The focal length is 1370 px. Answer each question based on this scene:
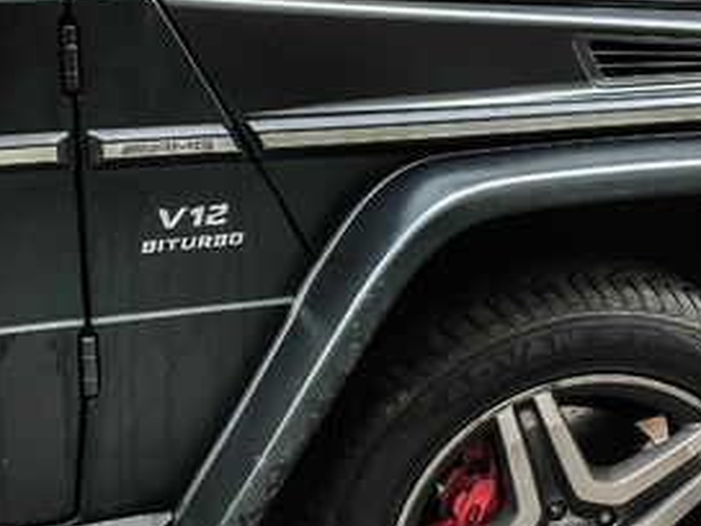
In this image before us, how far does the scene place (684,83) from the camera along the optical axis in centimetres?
245

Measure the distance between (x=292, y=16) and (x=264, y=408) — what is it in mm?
623

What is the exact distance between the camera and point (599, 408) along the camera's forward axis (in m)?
2.56

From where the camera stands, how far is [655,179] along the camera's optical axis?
7.54ft

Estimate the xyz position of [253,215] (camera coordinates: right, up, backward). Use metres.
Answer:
(-0.15, 0.08, -2.17)

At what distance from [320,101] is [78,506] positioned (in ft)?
2.49

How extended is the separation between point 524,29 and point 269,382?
73 centimetres

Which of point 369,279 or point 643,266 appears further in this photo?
point 643,266

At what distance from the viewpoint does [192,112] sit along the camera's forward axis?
6.82ft

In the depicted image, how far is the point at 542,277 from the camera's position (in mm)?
2387

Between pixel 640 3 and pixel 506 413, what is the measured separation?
80 cm

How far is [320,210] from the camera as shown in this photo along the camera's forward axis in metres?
2.22

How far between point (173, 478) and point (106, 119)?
0.62 meters

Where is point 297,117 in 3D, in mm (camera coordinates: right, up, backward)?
(-84, 230, -2155)

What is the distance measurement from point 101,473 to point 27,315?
1.00 feet

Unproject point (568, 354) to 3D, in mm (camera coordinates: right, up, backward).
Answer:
(368, -155, -2321)

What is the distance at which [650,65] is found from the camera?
8.03 ft

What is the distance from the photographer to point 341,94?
7.17 ft

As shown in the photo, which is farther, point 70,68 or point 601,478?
point 601,478

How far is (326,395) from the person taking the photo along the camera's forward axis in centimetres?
216
